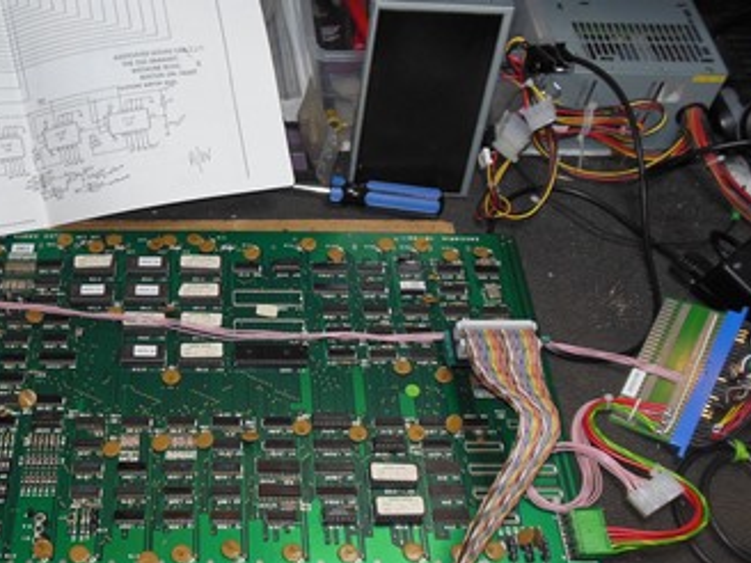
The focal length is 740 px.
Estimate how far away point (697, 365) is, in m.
0.512
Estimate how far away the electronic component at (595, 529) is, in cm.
46.6
